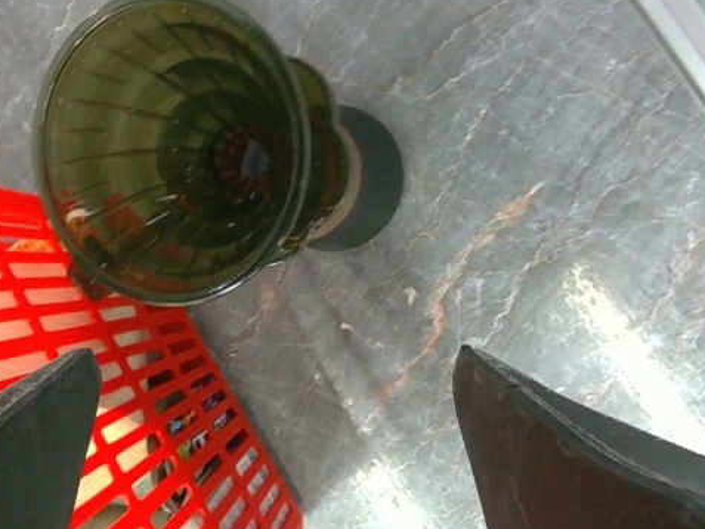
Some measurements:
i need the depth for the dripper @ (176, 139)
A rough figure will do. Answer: 26 centimeters
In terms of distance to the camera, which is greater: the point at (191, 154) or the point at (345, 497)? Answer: the point at (345, 497)
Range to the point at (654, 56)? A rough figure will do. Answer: 36 centimeters
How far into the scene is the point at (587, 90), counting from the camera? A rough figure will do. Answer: 37 centimeters
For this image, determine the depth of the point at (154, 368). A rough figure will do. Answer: 36 centimeters
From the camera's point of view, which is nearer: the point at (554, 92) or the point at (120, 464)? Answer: the point at (120, 464)
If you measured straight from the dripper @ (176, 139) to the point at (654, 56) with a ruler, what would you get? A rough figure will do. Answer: 26 centimeters
